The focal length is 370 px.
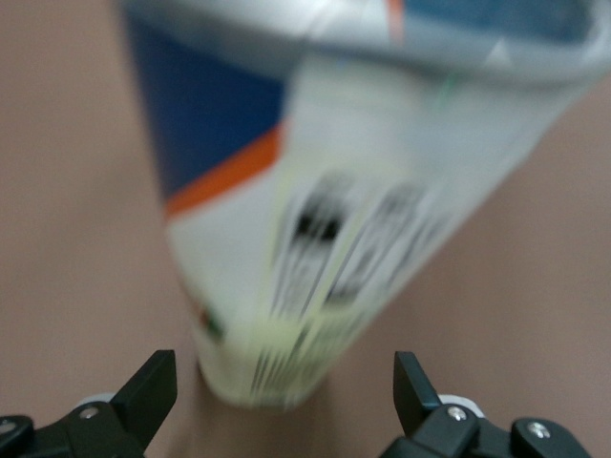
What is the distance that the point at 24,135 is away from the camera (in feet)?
0.915

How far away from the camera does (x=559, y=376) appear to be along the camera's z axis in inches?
9.54

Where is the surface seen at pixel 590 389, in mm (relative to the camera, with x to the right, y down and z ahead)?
(185, 103, 241)

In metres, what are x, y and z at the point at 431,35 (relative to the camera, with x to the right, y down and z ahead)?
(0.029, -0.046, 0.085)

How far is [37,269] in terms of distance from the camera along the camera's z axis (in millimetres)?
223

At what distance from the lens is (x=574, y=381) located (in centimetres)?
24.2

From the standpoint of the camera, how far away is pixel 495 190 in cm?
33.4

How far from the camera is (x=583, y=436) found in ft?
0.731

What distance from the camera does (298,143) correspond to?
71 millimetres

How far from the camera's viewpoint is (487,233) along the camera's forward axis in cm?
30.3

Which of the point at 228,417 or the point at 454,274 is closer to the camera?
the point at 228,417

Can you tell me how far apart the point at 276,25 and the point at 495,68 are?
0.047 m

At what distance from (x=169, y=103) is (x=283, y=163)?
0.027 meters

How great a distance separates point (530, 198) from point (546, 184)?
33 mm

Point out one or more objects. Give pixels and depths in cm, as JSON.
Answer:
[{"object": "can", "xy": [333, 211], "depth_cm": 8.2}]

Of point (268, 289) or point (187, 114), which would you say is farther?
point (268, 289)

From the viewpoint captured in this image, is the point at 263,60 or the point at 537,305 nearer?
the point at 263,60

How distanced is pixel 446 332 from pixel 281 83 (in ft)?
0.739
